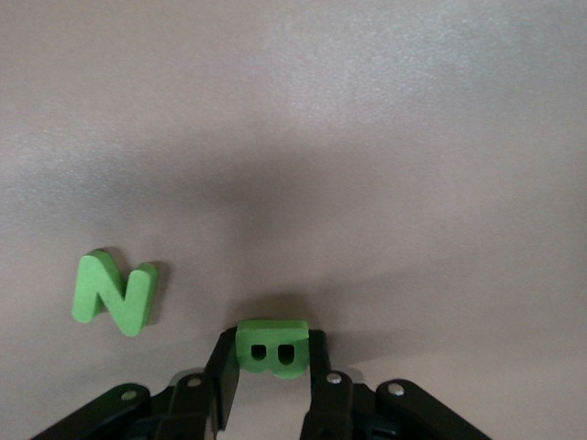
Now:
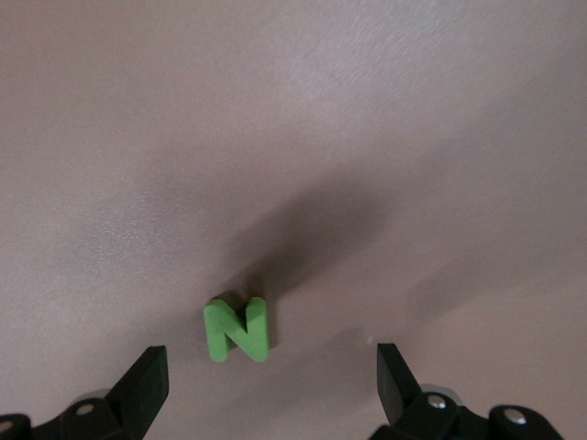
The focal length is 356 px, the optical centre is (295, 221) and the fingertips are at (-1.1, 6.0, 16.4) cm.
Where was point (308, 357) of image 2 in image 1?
[186, 346]
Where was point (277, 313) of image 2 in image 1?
[167, 288]
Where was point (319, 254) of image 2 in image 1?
[239, 235]
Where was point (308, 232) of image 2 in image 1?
[231, 211]
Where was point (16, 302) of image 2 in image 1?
out of view
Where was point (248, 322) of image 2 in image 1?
[128, 288]
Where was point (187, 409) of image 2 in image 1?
[29, 365]
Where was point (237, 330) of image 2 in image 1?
[112, 293]
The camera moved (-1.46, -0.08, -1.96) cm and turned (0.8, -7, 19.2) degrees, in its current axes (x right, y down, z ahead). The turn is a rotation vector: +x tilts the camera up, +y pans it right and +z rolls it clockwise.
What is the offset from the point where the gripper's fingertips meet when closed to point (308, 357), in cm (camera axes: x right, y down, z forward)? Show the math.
Same point in image 1: (186, 346)
Lens distortion: small
Corrected for the turn = (186, 346) rotated by (-0.8, 7, -19.2) degrees = (277, 370)
Parallax in x = 277 − 308 = -31 px
Pixels from centre = 277 − 295 = -18 px
Depth = (focal length × move right − pixels from centre × move ahead) ÷ parallax = (356 × (-1.46) − (-18) × (-1.96)) ÷ (-31) = (-519.76 − 35.28) ÷ (-31) = -555.04 ÷ (-31) = 17.9 cm
Right of the camera = (x − centre x) × depth ÷ focal length = (308 − 295) × 17.9 ÷ 356 = 0.7 cm
Down from the camera = (y − centre y) × depth ÷ focal length = (357 − 221) × 17.9 ÷ 356 = 6.8 cm
From the fingertips = (right, down, depth) − fingertips = (0.7, 6.8, 17.9) − (-1.1, 6.0, 16.4) = (1.8, 0.8, 1.5) cm
Would closing now pinch that exact spot? maybe
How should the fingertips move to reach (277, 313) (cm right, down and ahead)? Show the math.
Same point in image 1: (167, 288)
Lens distortion: small
Corrected for the turn = (167, 288) rotated by (-0.8, 7, -19.2) degrees = (242, 321)
Parallax in x = 242 − 277 = -35 px
Pixels from centre = 242 − 295 = -53 px
Depth = (focal length × move right − pixels from centre × move ahead) ÷ parallax = (356 × (-1.46) − (-53) × (-1.96)) ÷ (-35) = (-519.76 − 103.88) ÷ (-35) = -623.64 ÷ (-35) = 17.8 cm
Right of the camera = (x − centre x) × depth ÷ focal length = (277 − 295) × 17.8 ÷ 356 = -0.9 cm
Down from the camera = (y − centre y) × depth ÷ focal length = (313 − 221) × 17.8 ÷ 356 = 4.6 cm
From the fingertips = (right, down, depth) − fingertips = (-0.9, 4.6, 17.8) − (-1.1, 6.0, 16.4) = (0.2, -1.4, 1.4) cm
Would closing now pinch that exact spot? no
